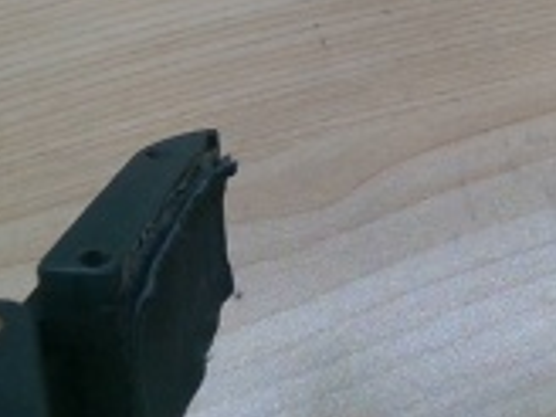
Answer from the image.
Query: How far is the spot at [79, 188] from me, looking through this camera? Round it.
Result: The camera is 19 centimetres from the spot at [79, 188].
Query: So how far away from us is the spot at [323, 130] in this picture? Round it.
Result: 18 centimetres, roughly.
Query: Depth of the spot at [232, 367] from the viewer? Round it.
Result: The camera is 16 centimetres from the spot at [232, 367].
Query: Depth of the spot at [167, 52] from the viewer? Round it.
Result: Somewhere near 20 centimetres.
